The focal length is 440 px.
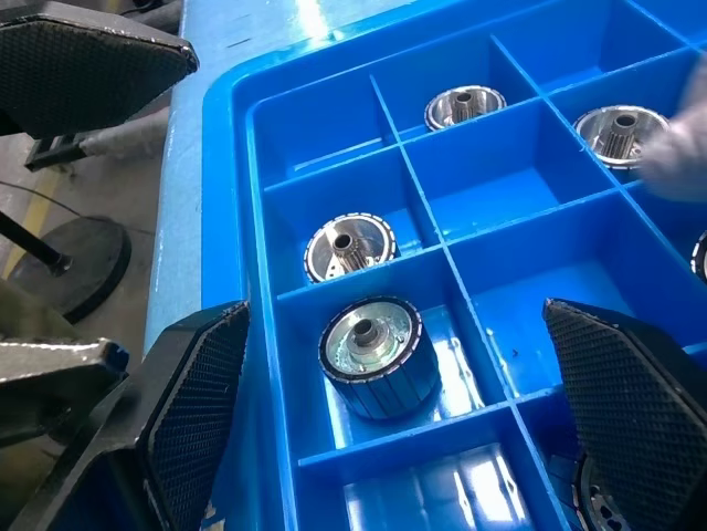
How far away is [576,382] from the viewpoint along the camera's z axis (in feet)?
0.292

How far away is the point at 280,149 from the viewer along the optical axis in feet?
0.671

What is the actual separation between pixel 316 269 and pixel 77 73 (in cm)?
9.0

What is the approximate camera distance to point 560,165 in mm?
160

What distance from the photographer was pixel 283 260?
6.26 inches

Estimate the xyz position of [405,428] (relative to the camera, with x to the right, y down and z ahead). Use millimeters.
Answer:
(19, 53, 139)

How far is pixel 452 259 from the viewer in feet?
0.428

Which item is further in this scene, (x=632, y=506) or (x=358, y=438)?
(x=358, y=438)

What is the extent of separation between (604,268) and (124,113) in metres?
0.153

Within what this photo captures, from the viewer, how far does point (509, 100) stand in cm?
18.5

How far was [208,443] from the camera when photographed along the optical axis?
0.245ft

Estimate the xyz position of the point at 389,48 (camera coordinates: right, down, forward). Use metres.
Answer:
(0.019, -0.091, 0.183)

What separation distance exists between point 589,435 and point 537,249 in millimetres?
72

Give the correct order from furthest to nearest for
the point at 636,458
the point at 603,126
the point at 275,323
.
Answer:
the point at 603,126
the point at 275,323
the point at 636,458

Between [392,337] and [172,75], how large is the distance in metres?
0.088

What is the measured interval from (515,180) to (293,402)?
13.0 cm

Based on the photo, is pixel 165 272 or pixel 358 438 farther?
pixel 165 272

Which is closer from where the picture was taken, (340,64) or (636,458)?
(636,458)

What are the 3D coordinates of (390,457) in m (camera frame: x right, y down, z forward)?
(0.012, 0.051, 0.115)

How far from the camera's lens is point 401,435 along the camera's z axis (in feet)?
0.335

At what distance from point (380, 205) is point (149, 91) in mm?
102

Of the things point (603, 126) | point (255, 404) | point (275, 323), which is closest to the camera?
point (255, 404)

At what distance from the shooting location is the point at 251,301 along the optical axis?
4.98 inches
